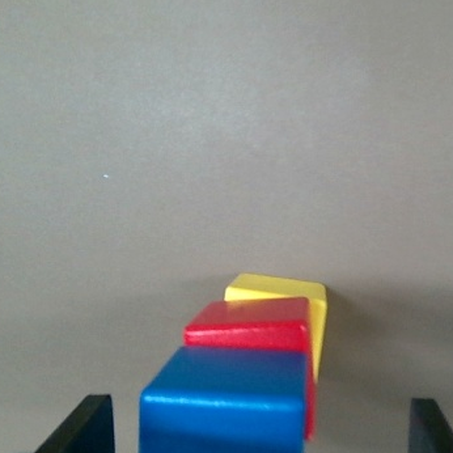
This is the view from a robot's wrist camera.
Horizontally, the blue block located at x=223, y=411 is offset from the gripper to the left.
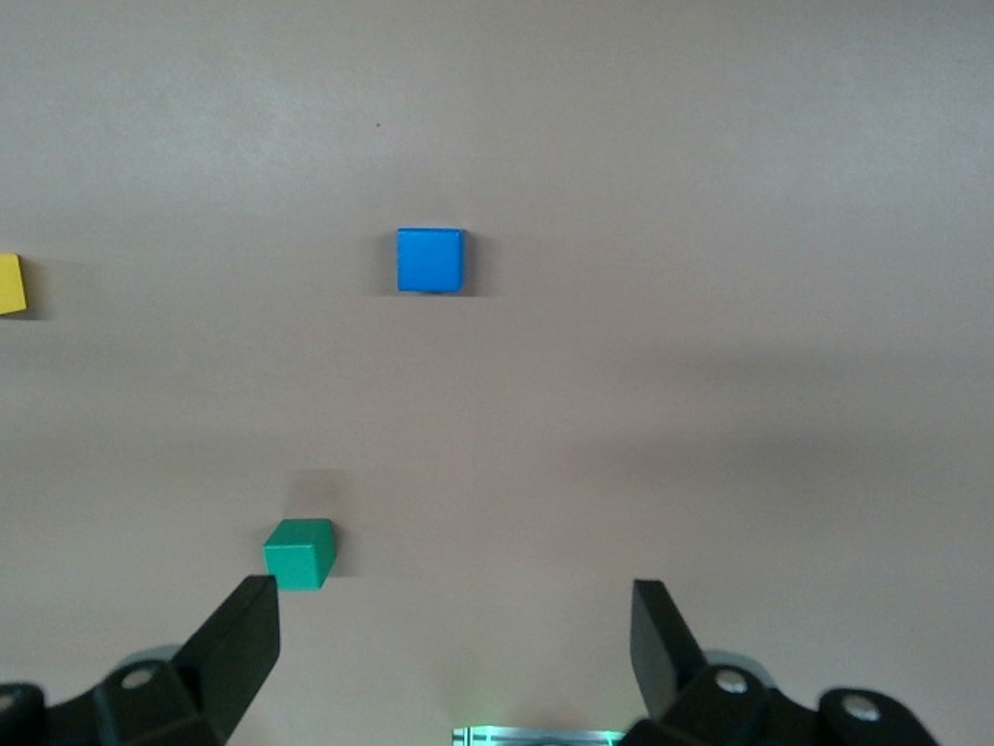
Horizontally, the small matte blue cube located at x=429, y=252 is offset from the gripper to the left.
